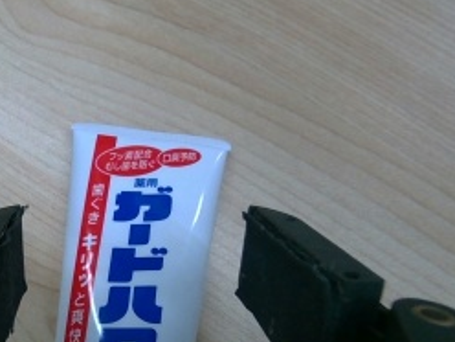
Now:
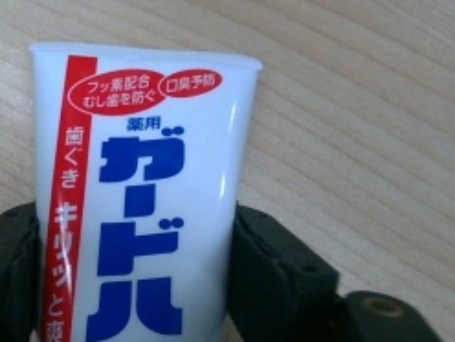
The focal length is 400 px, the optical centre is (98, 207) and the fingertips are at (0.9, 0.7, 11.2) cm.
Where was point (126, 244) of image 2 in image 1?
[128, 262]
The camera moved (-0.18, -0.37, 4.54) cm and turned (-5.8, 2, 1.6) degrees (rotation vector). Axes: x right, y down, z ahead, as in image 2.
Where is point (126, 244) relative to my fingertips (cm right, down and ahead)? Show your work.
Same point in image 1: (128, 262)
Lens distortion: small
Corrected for the turn = (128, 262) rotated by (5.8, -2, -1.6) degrees = (115, 220)
Parallax in y = 220 - 244 = -24 px
Pixels from centre = 220 - 207 = 13 px
Depth = (focal length * move down - pixels from centre * move ahead) / parallax = (400 * (-0.37) - 13 * 4.54) / (-24) = (-148 - 59.02) / (-24) = -207.02 / (-24) = 8.6 cm
Right of the camera = (x - centre x) * depth / focal length = (126 - 98) * 8.6 / 400 = 0.6 cm
Down from the camera = (y - centre y) * depth / focal length = (244 - 207) * 8.6 / 400 = 0.8 cm
Offset = (right, down, depth) - fingertips = (0.6, 0.8, 8.6) - (0.9, 0.7, 11.2) = (-0.3, 0.1, -2.6) cm
Is that point where the fingertips would close? maybe
